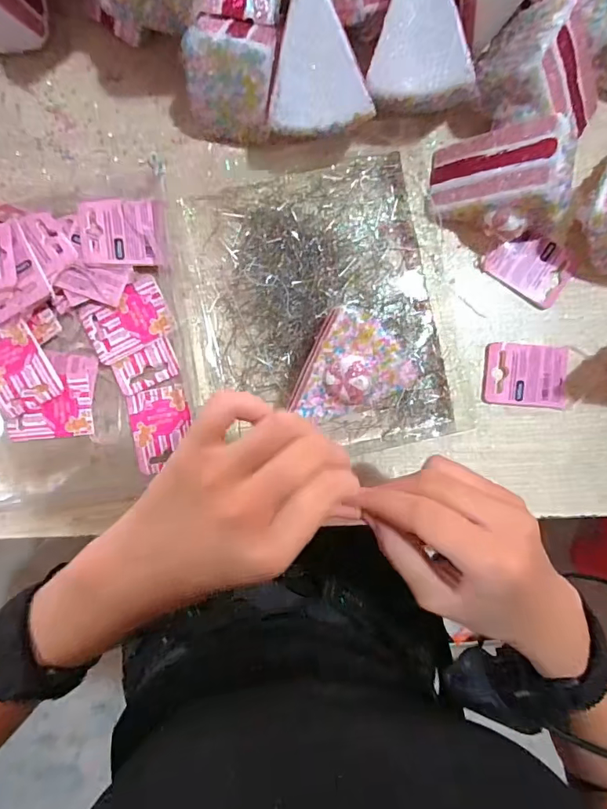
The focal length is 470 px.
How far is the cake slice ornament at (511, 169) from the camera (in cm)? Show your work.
Endpoints: (429, 176), (573, 176)
True span ~ 9.4 cm
Apparent span = 573 - 429 = 144 px
Depth = focal length * true span / apparent span = 470 * 9.4 / 144 = 30.7 cm
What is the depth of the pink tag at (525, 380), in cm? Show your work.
Endpoints: (483, 375), (567, 374)
True span ~ 6.2 cm
Apparent span = sqrt((567 - 483)**2 + (375 - 374)**2) = 84 px
Depth = focal length * true span / apparent span = 470 * 6.2 / 84 = 34.7 cm
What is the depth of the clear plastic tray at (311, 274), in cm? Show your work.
Endpoints: (287, 174), (355, 454)
True span ~ 20.8 cm
Apparent span = sqrt((355 - 287)**2 + (454 - 174)**2) = 288 px
Depth = focal length * true span / apparent span = 470 * 20.8 / 288 = 33.9 cm
